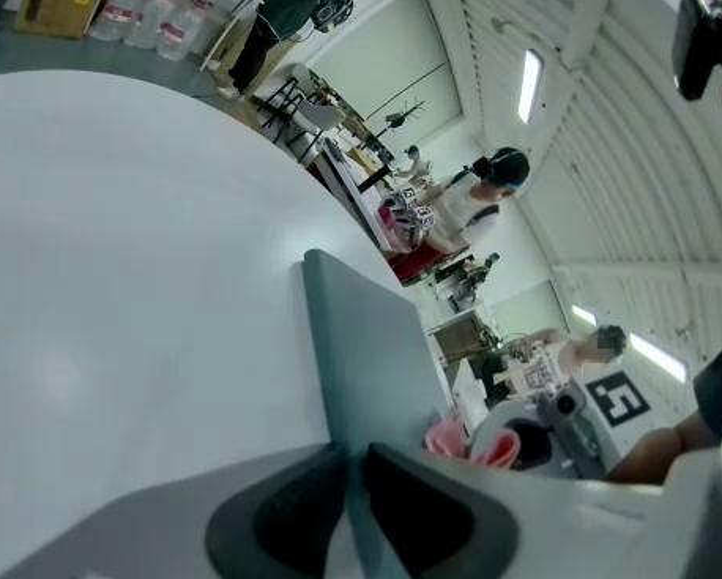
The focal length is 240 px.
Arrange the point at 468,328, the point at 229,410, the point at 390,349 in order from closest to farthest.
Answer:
the point at 229,410
the point at 390,349
the point at 468,328

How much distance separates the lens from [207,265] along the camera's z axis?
0.096 m

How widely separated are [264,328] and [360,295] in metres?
0.087

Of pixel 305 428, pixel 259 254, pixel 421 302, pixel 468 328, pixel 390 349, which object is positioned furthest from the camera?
pixel 421 302

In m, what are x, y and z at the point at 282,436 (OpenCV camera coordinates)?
(-0.032, 0.059, 0.082)

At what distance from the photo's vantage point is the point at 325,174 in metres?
1.165

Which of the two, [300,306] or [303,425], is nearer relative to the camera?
[303,425]

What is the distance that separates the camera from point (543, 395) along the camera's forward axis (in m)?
0.186

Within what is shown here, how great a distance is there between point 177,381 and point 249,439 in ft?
0.109

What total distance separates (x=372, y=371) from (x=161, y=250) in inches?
5.08

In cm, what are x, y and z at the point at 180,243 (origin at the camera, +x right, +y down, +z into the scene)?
(-7.9, -2.3, 9.0)

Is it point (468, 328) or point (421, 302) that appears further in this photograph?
point (421, 302)

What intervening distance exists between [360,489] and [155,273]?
0.434 feet

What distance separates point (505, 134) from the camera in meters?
3.950

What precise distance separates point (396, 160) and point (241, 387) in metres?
6.122

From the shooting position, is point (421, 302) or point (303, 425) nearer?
point (303, 425)

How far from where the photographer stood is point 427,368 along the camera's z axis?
22.7 cm

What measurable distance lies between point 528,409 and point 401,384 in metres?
0.141

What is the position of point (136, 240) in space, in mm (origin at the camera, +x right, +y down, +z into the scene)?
(-88, -23, 73)

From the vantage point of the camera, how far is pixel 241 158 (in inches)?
6.45

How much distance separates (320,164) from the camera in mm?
1166

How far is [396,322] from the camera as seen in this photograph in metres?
0.213

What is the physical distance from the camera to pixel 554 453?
0.462 feet
